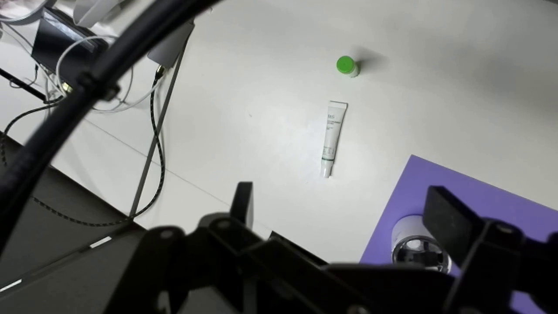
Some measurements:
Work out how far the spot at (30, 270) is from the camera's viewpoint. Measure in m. Looks like 0.634 m.
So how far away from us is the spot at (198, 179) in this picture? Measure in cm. 72.6 cm, roughly.
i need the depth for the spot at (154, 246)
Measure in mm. Maybe 101 mm.
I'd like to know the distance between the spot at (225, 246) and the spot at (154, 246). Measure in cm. Roughly 2.2 cm.
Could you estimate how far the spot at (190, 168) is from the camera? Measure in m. Looks like 0.728 m.
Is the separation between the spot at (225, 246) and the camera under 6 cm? no
